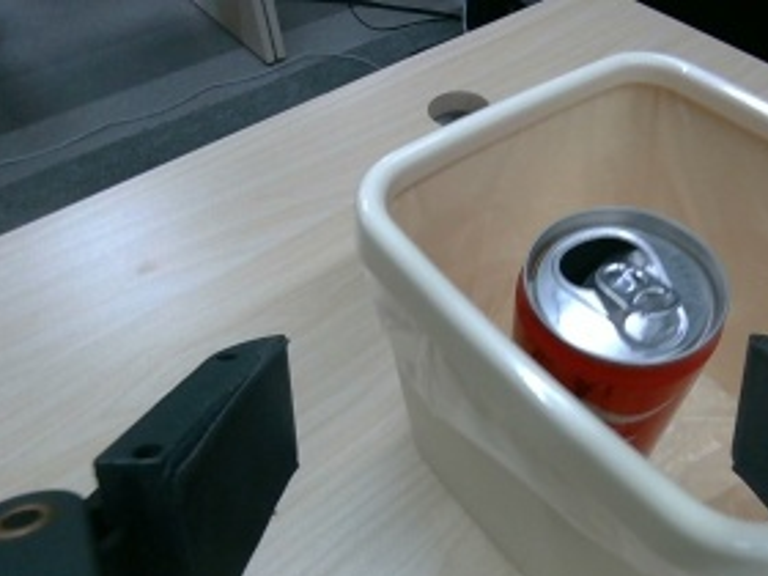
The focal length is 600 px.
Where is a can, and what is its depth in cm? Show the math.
Pixel: (624, 294)
Edge pixels: (530, 255), (703, 366)
Apparent size = √((703 − 530)² + (366 − 255)²) = 206 px
Physical size ≈ 5.4 cm
Distance from the camera = focal length × physical size ÷ apparent size = 600 × 5.4 ÷ 206 = 15.7 cm
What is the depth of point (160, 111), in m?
1.516
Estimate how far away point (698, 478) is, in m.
0.280
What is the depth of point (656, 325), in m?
0.152
